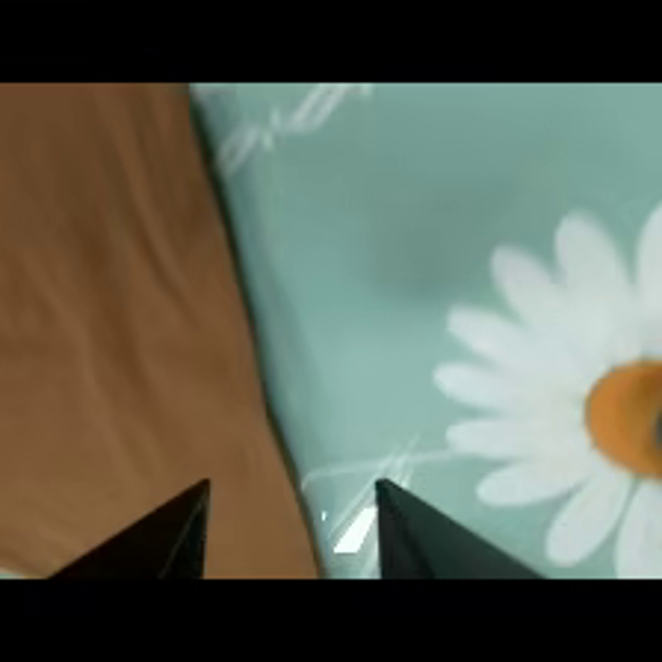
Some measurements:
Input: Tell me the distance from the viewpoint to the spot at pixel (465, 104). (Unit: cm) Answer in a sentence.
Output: The z-distance from the camera to the spot at pixel (465, 104) is 17.4 cm.
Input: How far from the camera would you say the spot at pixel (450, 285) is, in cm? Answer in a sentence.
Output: Seen from the camera, the spot at pixel (450, 285) lies at a depth of 20.0 cm.
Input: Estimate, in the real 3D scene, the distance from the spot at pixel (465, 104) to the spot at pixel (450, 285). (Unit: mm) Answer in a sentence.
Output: The Euclidean distance from the spot at pixel (465, 104) to the spot at pixel (450, 285) measures 50 mm.
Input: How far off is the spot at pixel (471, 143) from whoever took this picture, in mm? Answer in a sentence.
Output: The estimated depth of the spot at pixel (471, 143) from the camera is 178 mm.
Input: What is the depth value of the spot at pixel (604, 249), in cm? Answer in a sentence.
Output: The camera is separated from the spot at pixel (604, 249) by 17.4 cm.
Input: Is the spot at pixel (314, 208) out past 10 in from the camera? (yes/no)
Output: No.
